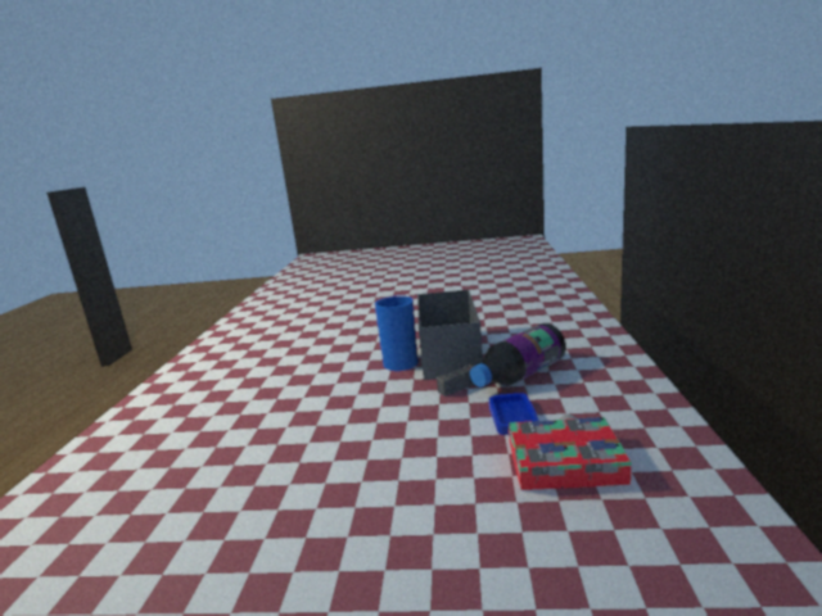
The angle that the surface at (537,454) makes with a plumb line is 90 deg.
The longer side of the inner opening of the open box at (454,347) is 7.0 inches.
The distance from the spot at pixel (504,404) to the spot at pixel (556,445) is 5.8 inches.
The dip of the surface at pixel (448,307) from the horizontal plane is 90 deg.
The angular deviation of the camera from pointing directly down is 72 deg.
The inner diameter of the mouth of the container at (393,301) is 2.2 inches.
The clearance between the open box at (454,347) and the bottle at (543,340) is 0.5 inches.
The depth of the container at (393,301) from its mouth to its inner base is 4.3 inches.
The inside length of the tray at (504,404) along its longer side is 2.8 inches.
